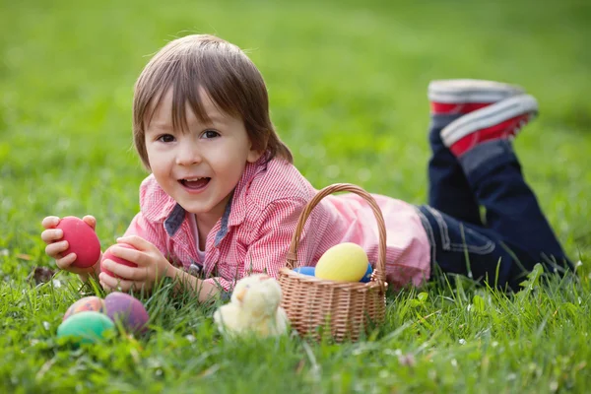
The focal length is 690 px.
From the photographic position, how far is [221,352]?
2090 mm

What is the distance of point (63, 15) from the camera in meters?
11.2

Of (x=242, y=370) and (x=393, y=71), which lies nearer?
(x=242, y=370)

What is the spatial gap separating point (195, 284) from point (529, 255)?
5.69 feet

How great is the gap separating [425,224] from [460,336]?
93 cm

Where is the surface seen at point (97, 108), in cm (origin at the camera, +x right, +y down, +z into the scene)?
(-189, -84, 657)

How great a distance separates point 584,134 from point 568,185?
267 cm

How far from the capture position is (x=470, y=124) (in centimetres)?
365

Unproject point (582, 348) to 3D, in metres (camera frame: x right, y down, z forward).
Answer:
(0.92, 0.48, 2.20)

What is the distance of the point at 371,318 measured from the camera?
240cm

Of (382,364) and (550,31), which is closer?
(382,364)

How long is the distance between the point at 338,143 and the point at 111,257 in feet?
11.7

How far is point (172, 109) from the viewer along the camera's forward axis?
267 centimetres

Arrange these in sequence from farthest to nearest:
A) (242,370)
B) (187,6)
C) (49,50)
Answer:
(187,6), (49,50), (242,370)

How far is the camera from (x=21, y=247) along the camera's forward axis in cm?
343

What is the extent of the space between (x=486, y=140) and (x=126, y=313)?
7.31ft

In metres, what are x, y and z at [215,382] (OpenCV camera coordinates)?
(-0.23, 0.52, 1.94)

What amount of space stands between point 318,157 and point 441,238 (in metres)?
2.24

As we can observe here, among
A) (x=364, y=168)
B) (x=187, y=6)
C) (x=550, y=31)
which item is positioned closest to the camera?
(x=364, y=168)

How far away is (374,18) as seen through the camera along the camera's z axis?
575 inches

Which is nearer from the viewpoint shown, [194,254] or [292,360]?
[292,360]

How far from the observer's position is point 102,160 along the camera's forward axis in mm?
5203

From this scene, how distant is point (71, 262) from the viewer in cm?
266
